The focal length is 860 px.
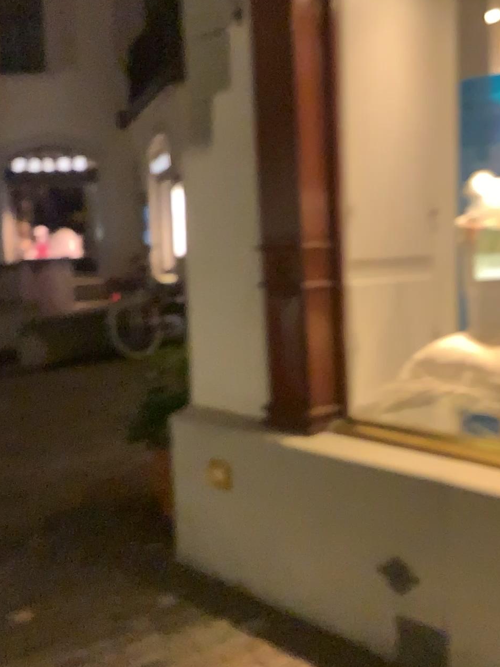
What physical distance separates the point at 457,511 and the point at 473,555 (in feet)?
0.44

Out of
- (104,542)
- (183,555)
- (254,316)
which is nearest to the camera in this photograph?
(254,316)

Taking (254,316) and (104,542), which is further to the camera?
(104,542)

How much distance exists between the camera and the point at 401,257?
376 centimetres

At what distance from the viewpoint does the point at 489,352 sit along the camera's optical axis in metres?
2.99

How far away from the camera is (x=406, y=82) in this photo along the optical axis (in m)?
3.73

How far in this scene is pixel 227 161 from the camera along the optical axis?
3.52m

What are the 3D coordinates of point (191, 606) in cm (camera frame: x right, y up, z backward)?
(-23, -109, -346)

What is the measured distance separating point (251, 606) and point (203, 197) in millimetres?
1703

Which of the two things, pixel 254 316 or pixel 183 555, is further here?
pixel 183 555

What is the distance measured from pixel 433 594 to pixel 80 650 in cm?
131

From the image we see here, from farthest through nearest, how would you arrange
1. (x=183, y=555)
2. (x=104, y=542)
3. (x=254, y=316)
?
1. (x=104, y=542)
2. (x=183, y=555)
3. (x=254, y=316)

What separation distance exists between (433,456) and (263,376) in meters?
0.79

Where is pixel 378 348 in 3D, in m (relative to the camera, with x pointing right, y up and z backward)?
(0.56, -0.06, -3.76)

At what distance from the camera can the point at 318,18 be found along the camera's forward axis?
11.2ft

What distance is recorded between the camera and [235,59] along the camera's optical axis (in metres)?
3.39

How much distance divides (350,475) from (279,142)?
4.23 feet

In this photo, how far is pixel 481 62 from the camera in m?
4.27

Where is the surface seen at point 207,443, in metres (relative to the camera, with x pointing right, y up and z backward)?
(-0.18, -0.46, -3.65)

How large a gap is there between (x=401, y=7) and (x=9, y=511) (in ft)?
10.6

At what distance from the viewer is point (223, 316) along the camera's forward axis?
3.68 meters

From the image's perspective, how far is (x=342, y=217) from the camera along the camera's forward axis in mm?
3556
